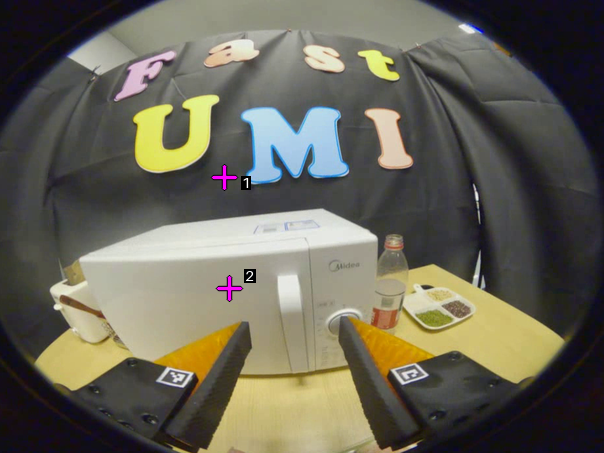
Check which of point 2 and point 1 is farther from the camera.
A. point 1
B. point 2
A
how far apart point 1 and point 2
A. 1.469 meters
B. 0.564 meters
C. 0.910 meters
B
